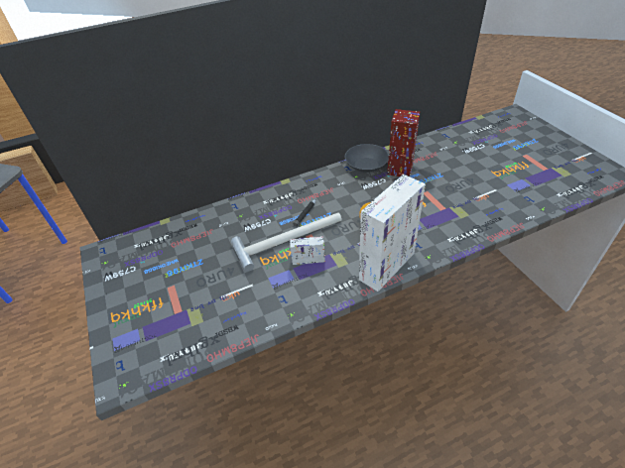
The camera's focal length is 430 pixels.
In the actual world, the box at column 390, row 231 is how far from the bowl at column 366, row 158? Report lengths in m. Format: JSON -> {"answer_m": 0.55}
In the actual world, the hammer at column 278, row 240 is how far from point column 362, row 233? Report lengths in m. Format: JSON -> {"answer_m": 0.29}
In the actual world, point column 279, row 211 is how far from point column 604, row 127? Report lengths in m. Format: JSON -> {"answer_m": 1.04}
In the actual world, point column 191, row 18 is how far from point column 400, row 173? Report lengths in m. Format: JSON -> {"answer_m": 0.76}
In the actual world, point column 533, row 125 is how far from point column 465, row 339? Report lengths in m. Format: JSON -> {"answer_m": 0.84}
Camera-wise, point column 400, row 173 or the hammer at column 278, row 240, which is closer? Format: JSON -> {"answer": "hammer at column 278, row 240"}
